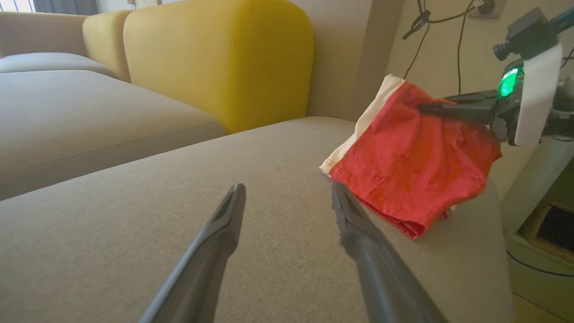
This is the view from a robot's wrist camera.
What's the z-distance of the garment near <403, 162> from the camera?
A: 26.3 centimeters
B: 40.0 centimeters
A
How far is the yellow backrest cushion near <215, 58> from where the picture was taken?
A: 64.5 centimeters
B: 91.0 centimeters
A
Let me know the depth of pixel <232, 122>.
A: 33.2 centimeters
B: 136.0 centimeters
C: 67.2 centimeters
C
